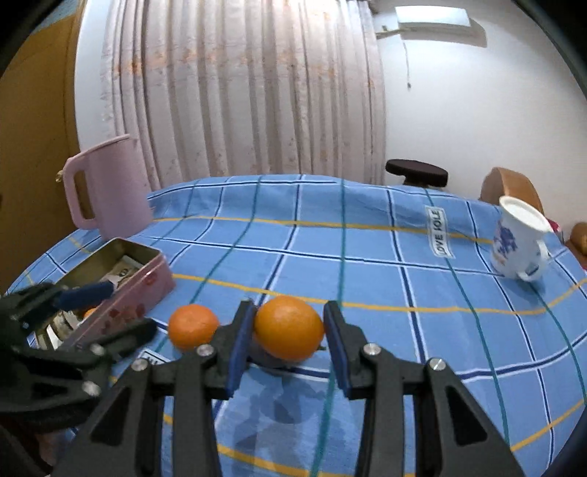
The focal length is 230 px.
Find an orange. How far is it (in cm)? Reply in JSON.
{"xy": [288, 327], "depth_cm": 10.7}
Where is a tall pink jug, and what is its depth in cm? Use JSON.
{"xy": [115, 176], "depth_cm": 33.6}
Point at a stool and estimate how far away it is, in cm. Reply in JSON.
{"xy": [420, 174], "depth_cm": 158.1}
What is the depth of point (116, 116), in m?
0.626
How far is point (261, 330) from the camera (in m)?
0.111
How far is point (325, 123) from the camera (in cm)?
151.1
